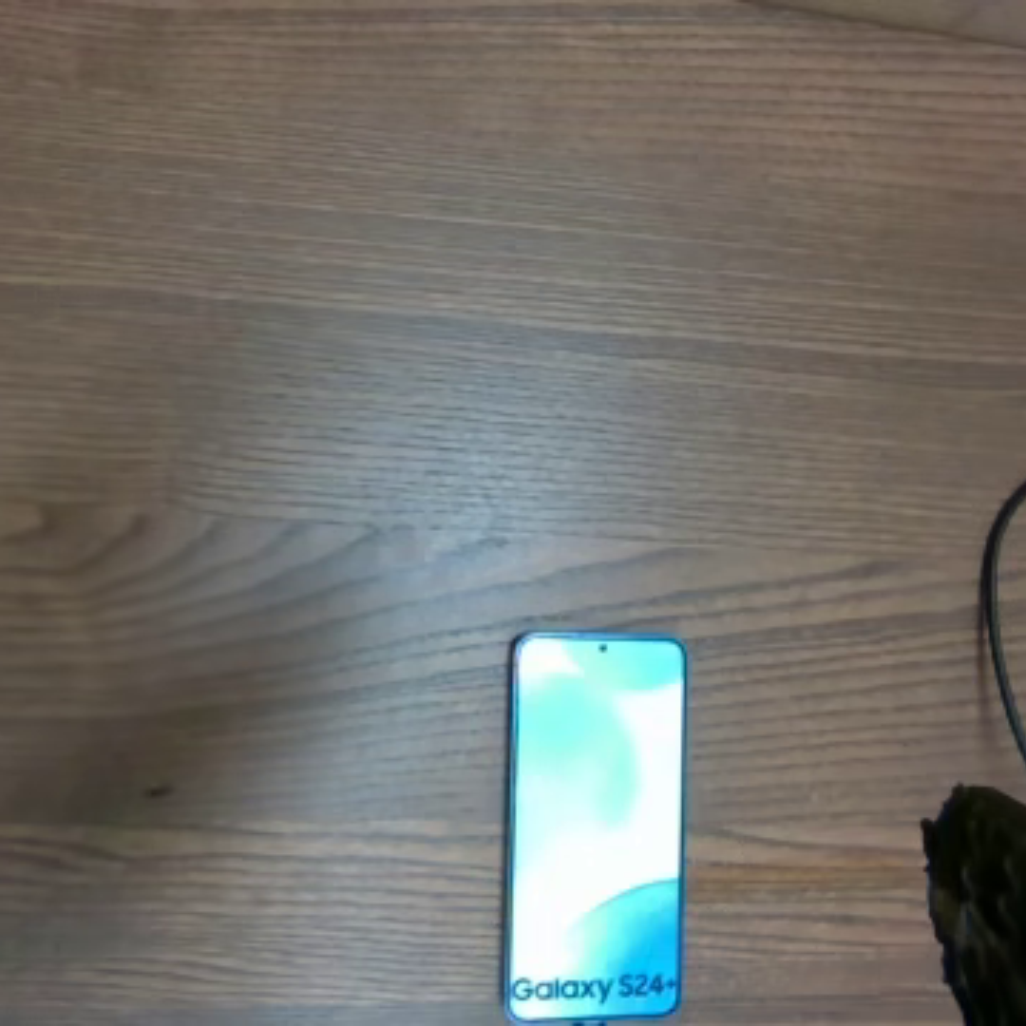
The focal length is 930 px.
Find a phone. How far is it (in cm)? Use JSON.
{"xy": [591, 944], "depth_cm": 37.7}
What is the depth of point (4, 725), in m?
0.353
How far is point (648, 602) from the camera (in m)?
0.399
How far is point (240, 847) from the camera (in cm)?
36.5
